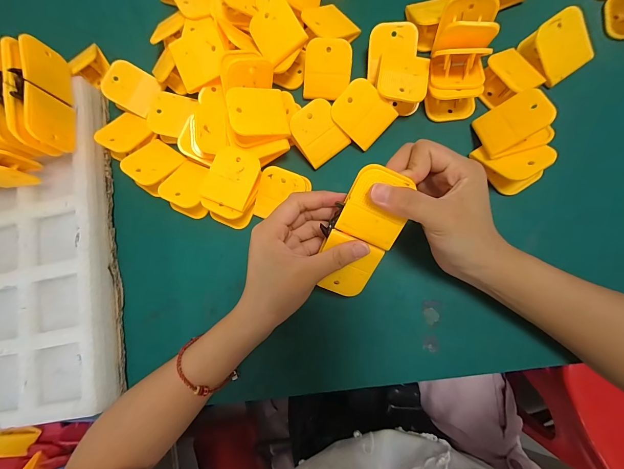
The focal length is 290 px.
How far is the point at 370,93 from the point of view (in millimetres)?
276

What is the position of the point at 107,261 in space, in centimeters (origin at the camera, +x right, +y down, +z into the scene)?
(-21.7, 2.8, 30.7)

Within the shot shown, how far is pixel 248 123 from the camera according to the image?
0.27 metres

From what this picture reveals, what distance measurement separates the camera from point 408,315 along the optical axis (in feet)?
0.90

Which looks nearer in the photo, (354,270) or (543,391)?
(354,270)

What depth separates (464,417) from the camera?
37.6cm

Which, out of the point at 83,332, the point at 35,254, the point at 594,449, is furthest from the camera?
the point at 594,449

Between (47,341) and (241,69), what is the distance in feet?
1.06

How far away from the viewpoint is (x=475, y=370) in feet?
0.85

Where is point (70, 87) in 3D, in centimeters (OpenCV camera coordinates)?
(-26.5, -16.1, 31.8)

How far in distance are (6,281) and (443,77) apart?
1.603 feet

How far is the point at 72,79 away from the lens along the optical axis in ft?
1.04

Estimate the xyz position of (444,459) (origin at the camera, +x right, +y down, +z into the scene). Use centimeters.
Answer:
(11.0, 18.7, 24.0)

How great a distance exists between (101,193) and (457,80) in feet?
1.27

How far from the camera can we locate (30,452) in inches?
14.51

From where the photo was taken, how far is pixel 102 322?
28.7 cm

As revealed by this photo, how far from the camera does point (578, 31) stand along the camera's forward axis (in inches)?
10.48

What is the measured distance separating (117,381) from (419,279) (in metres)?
0.31

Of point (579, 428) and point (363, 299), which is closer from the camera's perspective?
point (363, 299)

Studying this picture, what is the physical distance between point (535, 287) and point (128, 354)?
1.244 feet

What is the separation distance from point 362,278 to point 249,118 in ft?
0.58

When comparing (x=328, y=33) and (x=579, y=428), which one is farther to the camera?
(x=579, y=428)

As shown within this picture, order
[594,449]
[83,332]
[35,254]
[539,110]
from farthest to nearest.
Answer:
[594,449], [35,254], [83,332], [539,110]
